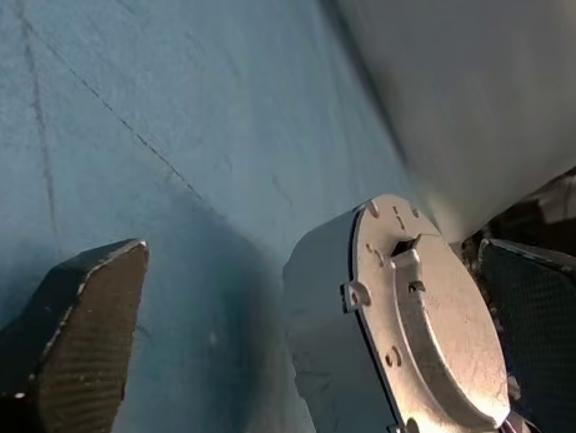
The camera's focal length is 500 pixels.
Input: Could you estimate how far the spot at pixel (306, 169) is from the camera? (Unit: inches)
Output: roughly 11.4 in
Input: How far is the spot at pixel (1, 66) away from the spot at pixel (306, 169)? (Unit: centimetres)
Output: roughly 19.6 cm
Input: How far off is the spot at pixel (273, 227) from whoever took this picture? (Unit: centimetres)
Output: roughly 22.9 cm
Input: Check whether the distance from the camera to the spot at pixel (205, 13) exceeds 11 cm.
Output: yes
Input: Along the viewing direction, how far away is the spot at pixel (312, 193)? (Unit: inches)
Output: roughly 11.3 in
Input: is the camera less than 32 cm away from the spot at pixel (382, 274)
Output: yes
